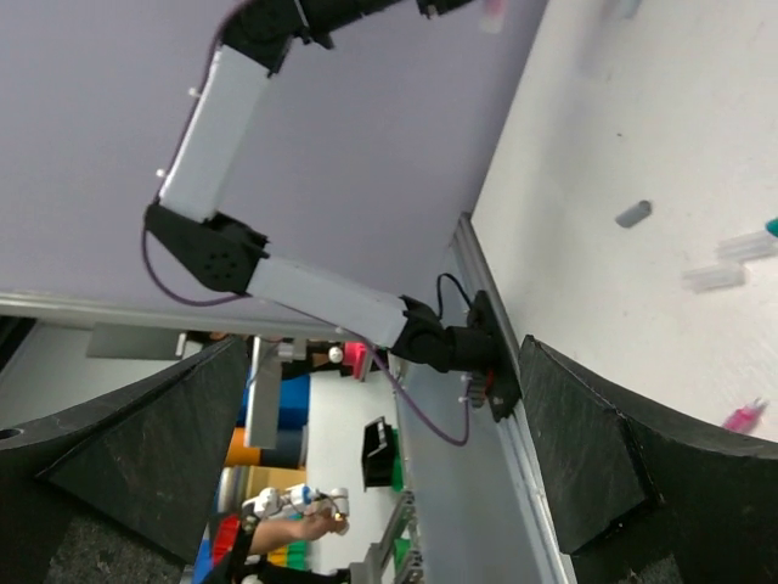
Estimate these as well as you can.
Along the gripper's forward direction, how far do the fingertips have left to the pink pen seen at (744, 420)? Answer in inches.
1.8 inches
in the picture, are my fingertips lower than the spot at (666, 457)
No
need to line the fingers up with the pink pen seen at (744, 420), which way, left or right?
Right
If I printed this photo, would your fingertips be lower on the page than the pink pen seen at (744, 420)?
No
